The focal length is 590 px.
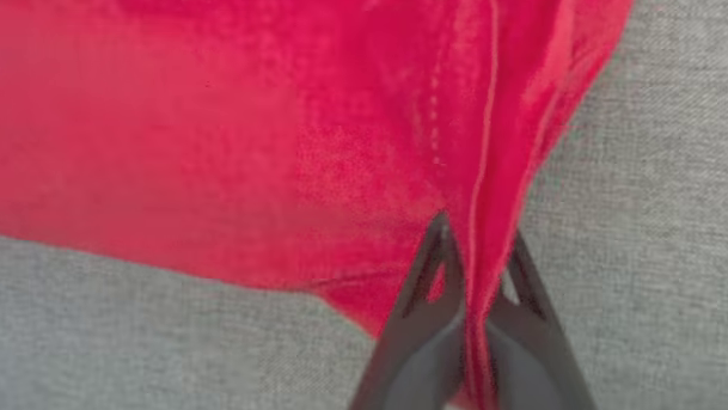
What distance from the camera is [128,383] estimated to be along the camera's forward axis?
0.630 feet

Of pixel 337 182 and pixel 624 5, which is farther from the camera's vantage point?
pixel 337 182

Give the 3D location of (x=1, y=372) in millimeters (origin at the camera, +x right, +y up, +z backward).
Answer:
(-118, -55, -212)

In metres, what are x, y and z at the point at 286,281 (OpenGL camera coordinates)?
(-0.020, -0.020, -0.163)

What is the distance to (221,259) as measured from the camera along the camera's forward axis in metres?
0.171

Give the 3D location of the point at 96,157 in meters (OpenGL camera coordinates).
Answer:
(-0.076, 0.014, -0.179)

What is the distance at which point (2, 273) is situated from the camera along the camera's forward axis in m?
0.205

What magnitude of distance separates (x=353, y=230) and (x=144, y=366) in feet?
0.273

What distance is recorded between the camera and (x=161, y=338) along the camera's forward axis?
18.4 centimetres

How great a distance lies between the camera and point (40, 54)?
179 millimetres

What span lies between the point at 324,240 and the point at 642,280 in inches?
3.12

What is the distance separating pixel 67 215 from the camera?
0.189 metres

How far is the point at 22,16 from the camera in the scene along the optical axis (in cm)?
18.0

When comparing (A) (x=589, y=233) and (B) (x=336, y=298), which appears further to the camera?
(B) (x=336, y=298)

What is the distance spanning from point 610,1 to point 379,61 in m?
0.055

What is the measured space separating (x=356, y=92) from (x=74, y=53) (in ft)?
0.277

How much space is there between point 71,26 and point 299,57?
0.070m

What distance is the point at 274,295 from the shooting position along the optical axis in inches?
6.59

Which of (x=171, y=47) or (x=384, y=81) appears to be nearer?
(x=384, y=81)

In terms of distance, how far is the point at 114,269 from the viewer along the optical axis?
187 mm

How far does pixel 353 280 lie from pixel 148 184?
6.6 cm
